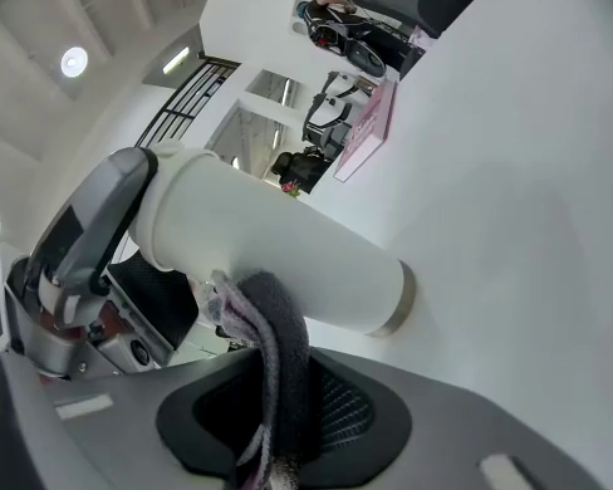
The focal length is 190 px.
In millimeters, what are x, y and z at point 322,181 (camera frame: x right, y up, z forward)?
(71, 280, 822)

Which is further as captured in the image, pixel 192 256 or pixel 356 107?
pixel 356 107

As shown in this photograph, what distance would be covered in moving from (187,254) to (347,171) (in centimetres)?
38.9

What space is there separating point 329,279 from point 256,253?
4.4 cm

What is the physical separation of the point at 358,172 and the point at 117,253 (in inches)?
143.07

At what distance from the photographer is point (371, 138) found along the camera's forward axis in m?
0.306

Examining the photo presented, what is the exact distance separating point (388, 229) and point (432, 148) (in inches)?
3.88

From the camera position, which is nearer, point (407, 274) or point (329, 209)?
point (407, 274)

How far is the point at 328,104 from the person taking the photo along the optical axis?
2240 mm

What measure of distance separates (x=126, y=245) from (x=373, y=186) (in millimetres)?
3378

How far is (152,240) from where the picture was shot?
0.285 ft

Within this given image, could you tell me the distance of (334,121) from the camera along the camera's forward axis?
2.306 metres

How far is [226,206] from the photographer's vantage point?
0.308 feet

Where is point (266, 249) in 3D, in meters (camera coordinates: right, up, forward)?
(-0.021, -0.002, 0.099)

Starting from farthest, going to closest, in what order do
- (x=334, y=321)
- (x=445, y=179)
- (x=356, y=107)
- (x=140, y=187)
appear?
(x=356, y=107)
(x=445, y=179)
(x=334, y=321)
(x=140, y=187)

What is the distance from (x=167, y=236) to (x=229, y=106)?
376.9 centimetres

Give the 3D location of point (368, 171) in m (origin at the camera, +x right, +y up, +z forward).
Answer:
(0.112, 0.131, 0.325)

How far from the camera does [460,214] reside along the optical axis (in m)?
0.114

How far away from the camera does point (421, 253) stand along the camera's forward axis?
0.448ft

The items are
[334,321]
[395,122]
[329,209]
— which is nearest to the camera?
[334,321]

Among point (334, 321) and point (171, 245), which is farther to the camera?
point (334, 321)

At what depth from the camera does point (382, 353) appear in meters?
0.123

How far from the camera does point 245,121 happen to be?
13.148 feet
